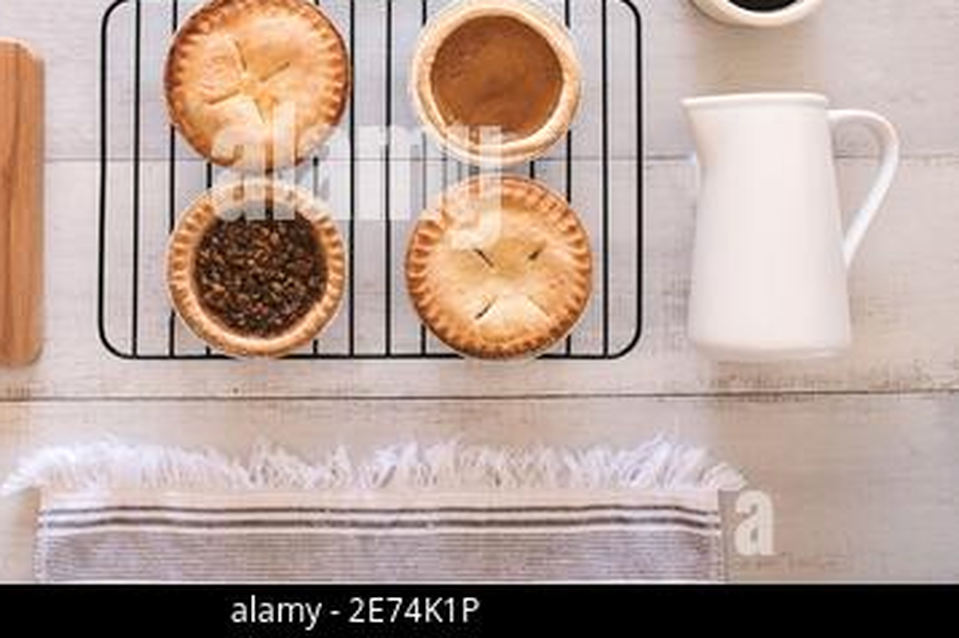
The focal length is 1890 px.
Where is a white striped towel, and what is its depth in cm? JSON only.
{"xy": [379, 516], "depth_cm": 105.5}
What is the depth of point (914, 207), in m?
1.073
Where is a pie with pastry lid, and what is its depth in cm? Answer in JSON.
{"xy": [499, 266], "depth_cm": 102.1}
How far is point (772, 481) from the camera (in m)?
1.072
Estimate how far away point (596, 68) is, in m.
1.067
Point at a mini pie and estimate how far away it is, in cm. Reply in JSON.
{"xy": [255, 79], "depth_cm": 102.1}
